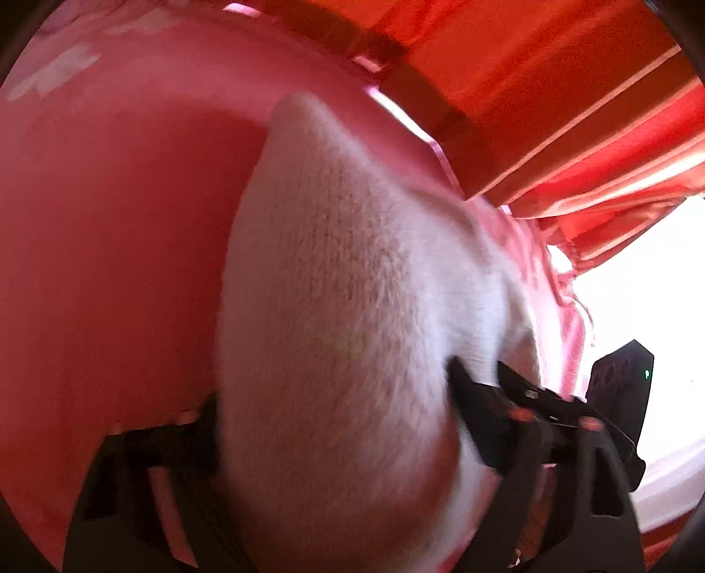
line length the surface at (153, 297) to the surface at (536, 270)	627 millimetres
deeper object, the surface at (222, 87) vs the surface at (183, 265)	The surface at (222, 87)
the surface at (536, 270) distance from viewpoint	488 millimetres
d(the surface at (222, 87), the surface at (183, 265))	171 millimetres
depth of the surface at (198, 126)	141 millimetres
nearer item, the surface at (153, 297) vs the surface at (298, 367)	The surface at (298, 367)
sensor-to-surface at (144, 148) distance	113 millimetres
